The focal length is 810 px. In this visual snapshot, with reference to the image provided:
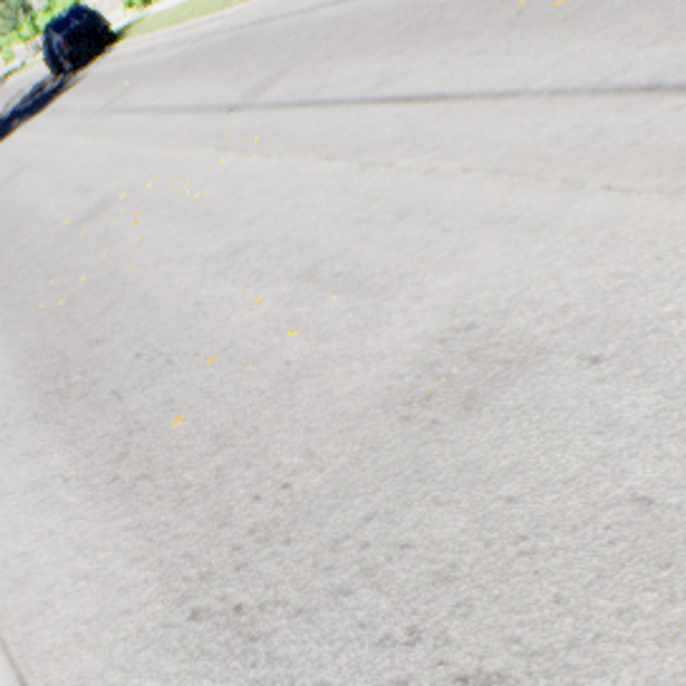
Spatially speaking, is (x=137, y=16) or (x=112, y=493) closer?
(x=112, y=493)

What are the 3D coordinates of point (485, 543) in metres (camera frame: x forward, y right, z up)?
(3.06, 0.53, -0.77)

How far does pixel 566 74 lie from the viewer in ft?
21.5

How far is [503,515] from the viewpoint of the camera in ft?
10.3

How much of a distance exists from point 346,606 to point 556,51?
531 centimetres

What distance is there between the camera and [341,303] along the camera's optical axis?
17.3ft

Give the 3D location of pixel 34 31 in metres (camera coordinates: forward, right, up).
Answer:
(55.49, -20.49, 19.77)

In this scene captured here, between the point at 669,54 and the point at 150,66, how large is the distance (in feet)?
52.4

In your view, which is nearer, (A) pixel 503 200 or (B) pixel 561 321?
(B) pixel 561 321

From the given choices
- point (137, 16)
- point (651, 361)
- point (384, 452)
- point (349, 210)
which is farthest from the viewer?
point (137, 16)

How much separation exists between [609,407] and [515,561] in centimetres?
83

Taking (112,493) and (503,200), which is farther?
(503,200)

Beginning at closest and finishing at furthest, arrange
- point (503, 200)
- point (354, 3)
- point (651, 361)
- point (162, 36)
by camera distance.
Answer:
point (651, 361) < point (503, 200) < point (354, 3) < point (162, 36)

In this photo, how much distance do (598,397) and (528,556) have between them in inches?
33.8

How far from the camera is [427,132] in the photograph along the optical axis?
23.0 ft

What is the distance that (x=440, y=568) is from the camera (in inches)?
120

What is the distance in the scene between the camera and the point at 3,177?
18294 mm

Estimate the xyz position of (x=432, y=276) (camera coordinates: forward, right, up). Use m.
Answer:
(5.00, 0.49, 0.34)

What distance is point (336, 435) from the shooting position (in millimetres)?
4113

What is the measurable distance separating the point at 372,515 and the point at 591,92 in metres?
3.80

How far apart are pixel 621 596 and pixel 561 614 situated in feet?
0.63

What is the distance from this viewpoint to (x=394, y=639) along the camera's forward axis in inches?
112

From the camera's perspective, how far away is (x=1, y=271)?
1093cm
